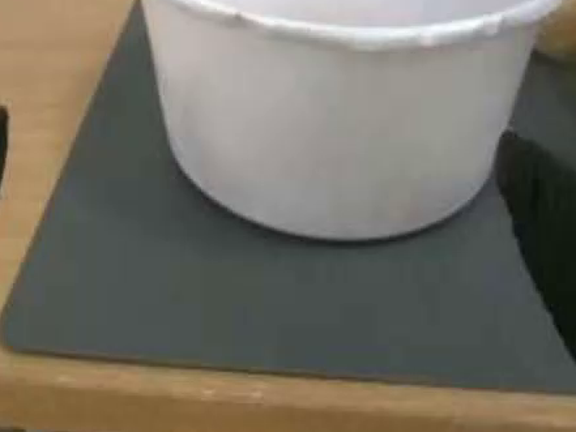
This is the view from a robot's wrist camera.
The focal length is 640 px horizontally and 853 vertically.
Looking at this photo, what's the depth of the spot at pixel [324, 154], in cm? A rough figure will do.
28
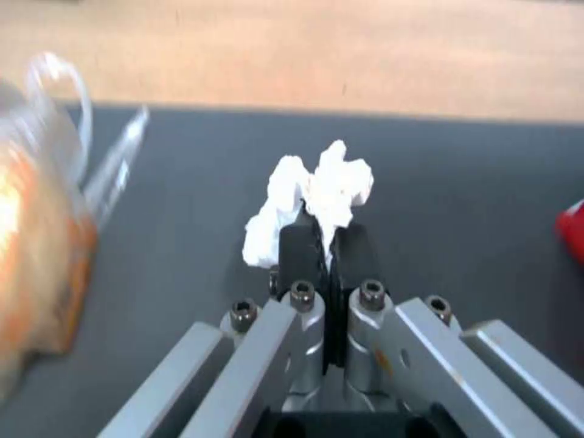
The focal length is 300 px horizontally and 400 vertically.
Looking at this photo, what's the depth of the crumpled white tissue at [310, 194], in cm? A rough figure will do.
12
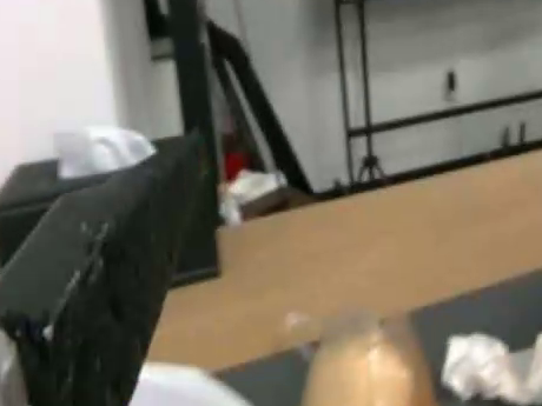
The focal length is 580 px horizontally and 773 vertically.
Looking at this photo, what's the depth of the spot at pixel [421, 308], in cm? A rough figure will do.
48
